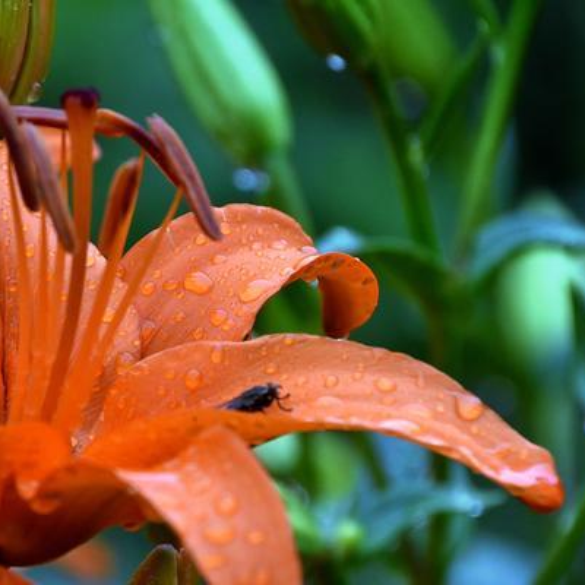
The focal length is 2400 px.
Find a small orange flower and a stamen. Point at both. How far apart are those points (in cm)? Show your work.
Small orange flower: pixel (54, 347), depth ≈ 30.9 cm
Stamen: pixel (81, 221), depth ≈ 29.6 cm
Difference across the image ≈ 1.6 cm
Depth difference = 30.9 - 29.6 = 1.3 cm
Straight-line distance = sqrt(difference across the image^2 + depth difference^2) = sqrt(1.6^2 + 1.3^2) = 2.1 cm
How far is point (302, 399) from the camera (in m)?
0.282
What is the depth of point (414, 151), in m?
0.394
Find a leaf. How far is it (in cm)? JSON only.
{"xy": [533, 234], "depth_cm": 40.3}
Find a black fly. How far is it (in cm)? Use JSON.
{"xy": [258, 398], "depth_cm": 28.0}
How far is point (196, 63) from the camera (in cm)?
42.8
